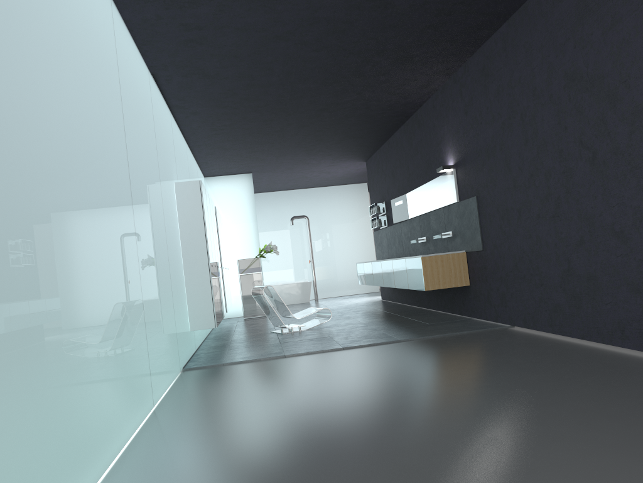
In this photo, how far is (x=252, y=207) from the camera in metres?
14.8

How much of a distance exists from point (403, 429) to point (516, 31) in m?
5.08

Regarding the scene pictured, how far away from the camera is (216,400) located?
5.08m

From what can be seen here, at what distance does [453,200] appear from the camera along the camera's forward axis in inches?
355

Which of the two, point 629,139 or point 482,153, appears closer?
point 629,139

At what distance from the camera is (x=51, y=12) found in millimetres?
3324

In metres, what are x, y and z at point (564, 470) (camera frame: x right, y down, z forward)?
(1.18, 1.04, 2.69)

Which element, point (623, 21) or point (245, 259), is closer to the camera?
point (623, 21)

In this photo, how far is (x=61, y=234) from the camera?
3.07 metres

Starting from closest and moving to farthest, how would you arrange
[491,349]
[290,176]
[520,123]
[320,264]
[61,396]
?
[61,396] → [491,349] → [520,123] → [290,176] → [320,264]

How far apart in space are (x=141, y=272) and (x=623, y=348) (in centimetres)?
464

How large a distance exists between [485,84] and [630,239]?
132 inches

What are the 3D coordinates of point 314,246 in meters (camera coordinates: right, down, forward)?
(-0.22, -0.25, 18.87)

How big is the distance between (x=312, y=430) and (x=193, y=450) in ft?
2.62

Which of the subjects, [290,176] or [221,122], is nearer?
[221,122]

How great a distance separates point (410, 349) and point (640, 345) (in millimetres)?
2476

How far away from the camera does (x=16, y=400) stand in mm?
2296

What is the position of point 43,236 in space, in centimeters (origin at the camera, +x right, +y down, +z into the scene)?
(-140, -8, 280)

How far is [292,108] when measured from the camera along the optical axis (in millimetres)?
9394

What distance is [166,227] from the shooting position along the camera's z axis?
699 cm

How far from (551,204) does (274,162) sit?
342 inches

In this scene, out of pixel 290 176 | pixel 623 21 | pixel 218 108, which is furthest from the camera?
pixel 290 176

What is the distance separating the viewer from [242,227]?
14.8 m
